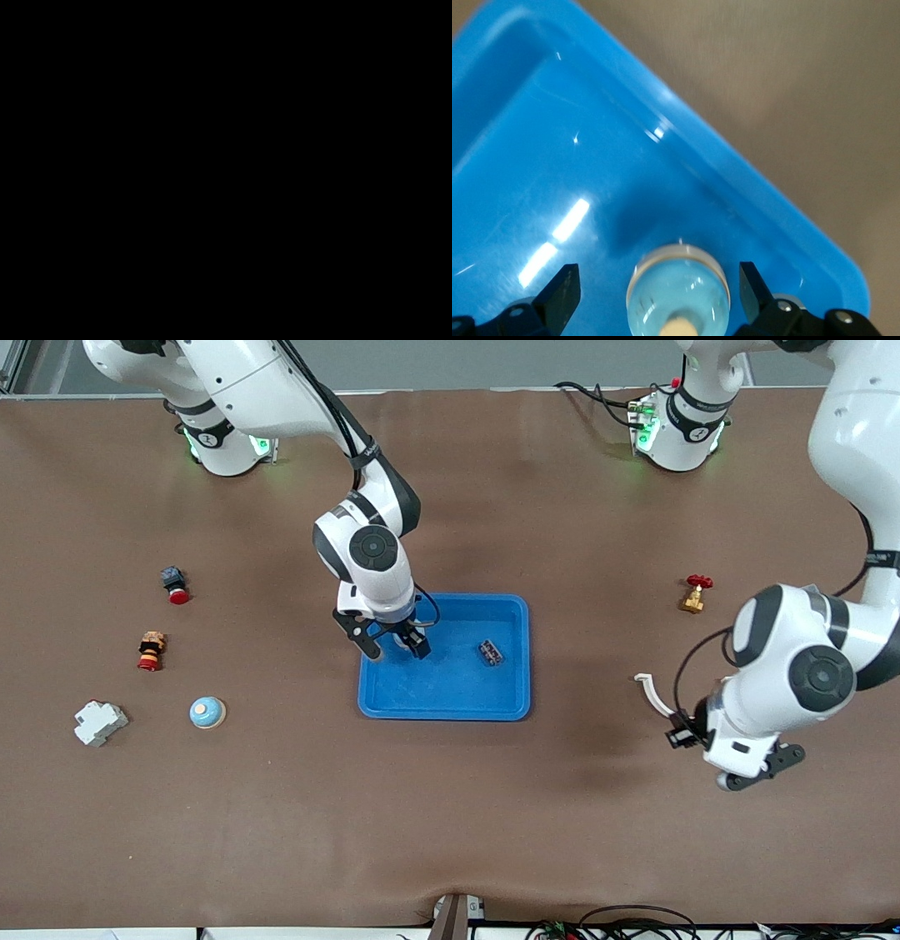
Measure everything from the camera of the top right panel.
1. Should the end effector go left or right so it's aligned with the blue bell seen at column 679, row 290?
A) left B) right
B
